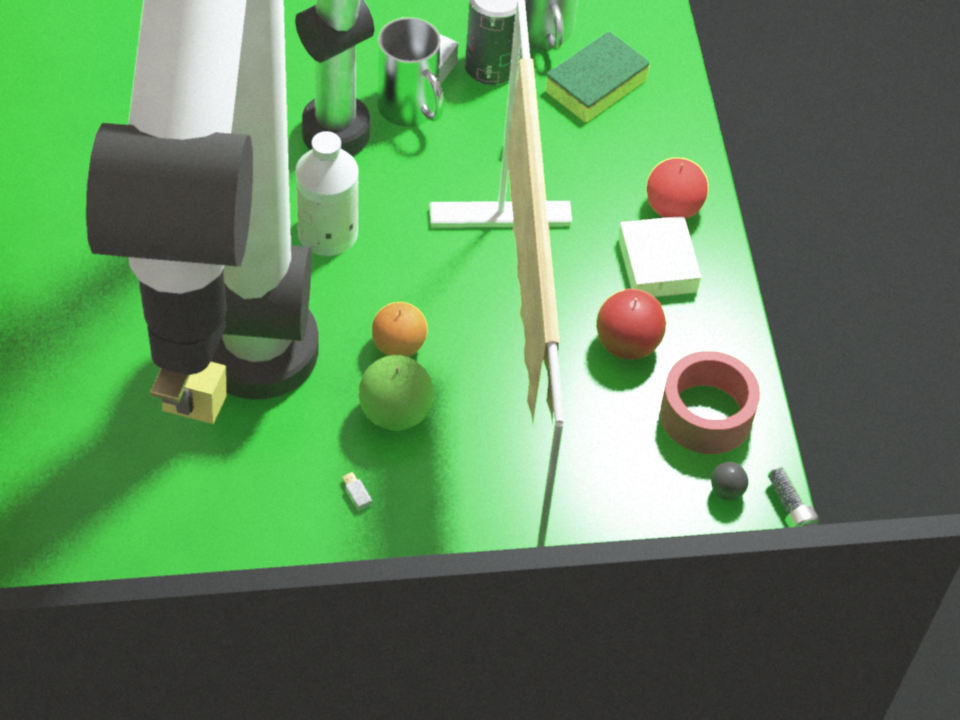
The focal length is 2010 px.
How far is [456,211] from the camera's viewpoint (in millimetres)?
2283

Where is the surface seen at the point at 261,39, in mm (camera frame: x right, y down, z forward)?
(-191, -281, 1762)

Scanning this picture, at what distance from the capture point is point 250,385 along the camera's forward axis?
2110 millimetres

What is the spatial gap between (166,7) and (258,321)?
23.92 inches

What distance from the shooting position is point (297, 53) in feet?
7.968

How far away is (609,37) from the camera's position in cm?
242.6

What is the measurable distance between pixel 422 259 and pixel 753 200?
1.026m

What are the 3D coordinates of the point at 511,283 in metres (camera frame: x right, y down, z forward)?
(0.035, -0.085, 2.243)

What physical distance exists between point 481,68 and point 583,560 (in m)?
0.929

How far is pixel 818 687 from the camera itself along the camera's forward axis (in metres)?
1.857

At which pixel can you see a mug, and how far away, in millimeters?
(550, 22), 2417 millimeters

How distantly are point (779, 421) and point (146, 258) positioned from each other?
2.925 feet

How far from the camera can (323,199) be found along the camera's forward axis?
2.172 m

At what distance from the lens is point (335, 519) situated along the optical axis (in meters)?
2.056

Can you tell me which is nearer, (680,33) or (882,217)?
(680,33)

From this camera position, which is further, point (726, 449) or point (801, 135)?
point (801, 135)

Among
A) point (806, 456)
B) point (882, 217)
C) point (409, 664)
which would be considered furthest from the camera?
point (882, 217)

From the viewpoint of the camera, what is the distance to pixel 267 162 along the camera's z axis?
188.6 centimetres
